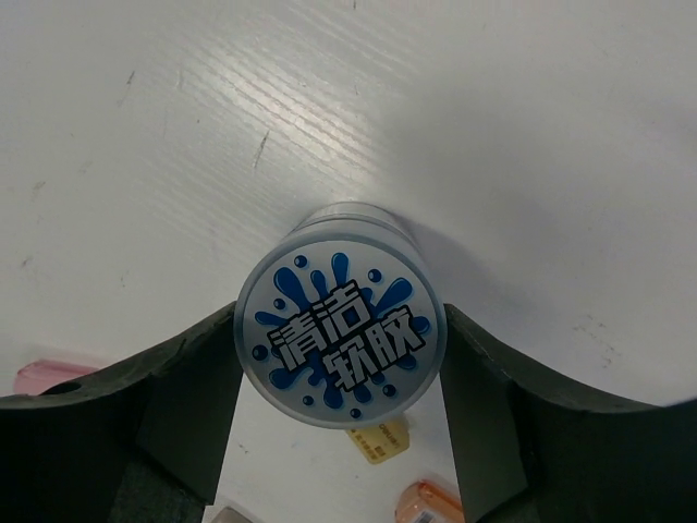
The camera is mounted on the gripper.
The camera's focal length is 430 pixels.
Looking at the tan block at pixel [378, 441] and the blue roll at pixel [340, 332], the camera sits closer to the blue roll.
The camera depth at the spot at [538, 100] is 172 mm.
The spot at [292, 159] and the spot at [370, 215] are 51 mm apart.
The nearer to the camera, of the spot at [121, 433] and the spot at [482, 56], is the spot at [121, 433].
